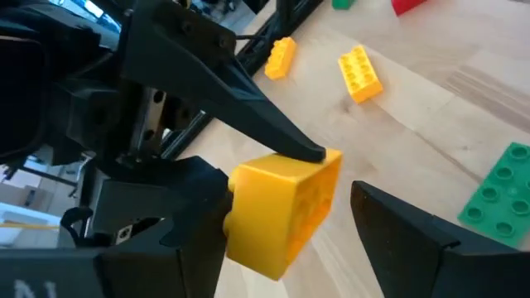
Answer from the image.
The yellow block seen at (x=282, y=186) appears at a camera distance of 77 millimetres.
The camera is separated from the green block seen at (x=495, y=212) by 166 millimetres.
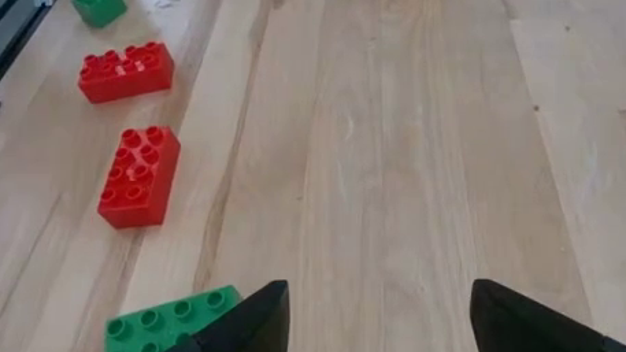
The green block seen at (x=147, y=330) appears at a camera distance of 203 millimetres.
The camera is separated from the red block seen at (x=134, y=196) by 247 millimetres.
